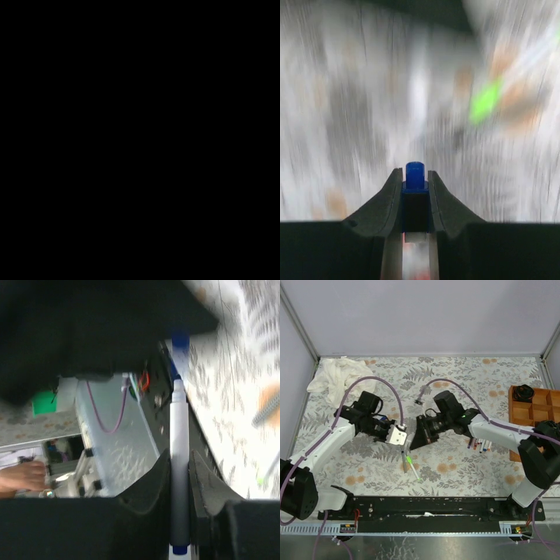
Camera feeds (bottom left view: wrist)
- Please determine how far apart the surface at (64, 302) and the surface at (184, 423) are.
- 75 mm
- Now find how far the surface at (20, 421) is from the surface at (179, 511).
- 2314 mm
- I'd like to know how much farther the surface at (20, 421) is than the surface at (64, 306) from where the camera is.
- 2104 mm
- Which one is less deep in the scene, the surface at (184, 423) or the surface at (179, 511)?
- The surface at (179, 511)
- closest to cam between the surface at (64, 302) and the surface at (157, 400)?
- The surface at (64, 302)
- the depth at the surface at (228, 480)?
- 298 mm
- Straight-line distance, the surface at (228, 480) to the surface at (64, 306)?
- 266 mm
